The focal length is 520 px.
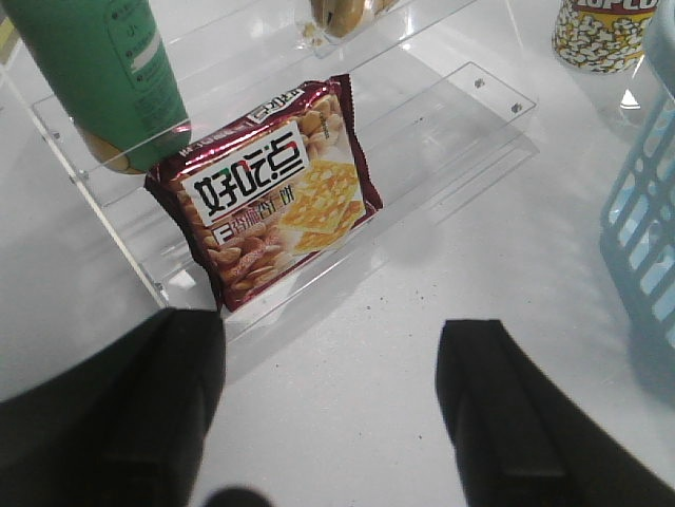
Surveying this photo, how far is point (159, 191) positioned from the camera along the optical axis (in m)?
0.30

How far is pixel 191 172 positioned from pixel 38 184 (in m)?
0.24

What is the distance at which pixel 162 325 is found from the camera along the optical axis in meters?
0.10

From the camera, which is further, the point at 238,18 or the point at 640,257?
the point at 238,18

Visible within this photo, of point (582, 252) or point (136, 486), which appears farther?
point (582, 252)

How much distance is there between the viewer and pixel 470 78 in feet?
1.71

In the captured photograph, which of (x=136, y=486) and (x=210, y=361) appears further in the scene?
(x=210, y=361)

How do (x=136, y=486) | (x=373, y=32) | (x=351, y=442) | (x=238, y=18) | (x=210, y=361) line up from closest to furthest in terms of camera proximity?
(x=136, y=486)
(x=210, y=361)
(x=351, y=442)
(x=373, y=32)
(x=238, y=18)

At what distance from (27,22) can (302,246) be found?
0.21 meters

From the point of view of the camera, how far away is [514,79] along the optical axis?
0.52 m

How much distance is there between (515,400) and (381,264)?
1.043 feet

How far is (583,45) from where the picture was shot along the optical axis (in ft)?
1.64

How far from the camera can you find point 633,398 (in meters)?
0.34

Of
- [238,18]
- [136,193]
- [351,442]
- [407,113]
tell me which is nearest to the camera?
[351,442]

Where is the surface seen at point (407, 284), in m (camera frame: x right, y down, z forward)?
(0.053, 0.041, 0.393)

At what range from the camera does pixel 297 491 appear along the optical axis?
317mm

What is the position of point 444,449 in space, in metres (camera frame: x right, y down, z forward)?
(0.067, 0.138, 0.327)

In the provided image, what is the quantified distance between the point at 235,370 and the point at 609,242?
28.9 cm

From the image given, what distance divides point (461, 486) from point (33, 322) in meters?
0.32

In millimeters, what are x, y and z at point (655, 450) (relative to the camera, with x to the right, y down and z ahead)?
(197, 137, 324)

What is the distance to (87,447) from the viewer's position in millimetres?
72

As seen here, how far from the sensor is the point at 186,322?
108 mm

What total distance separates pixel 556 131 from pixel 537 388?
1.436 ft
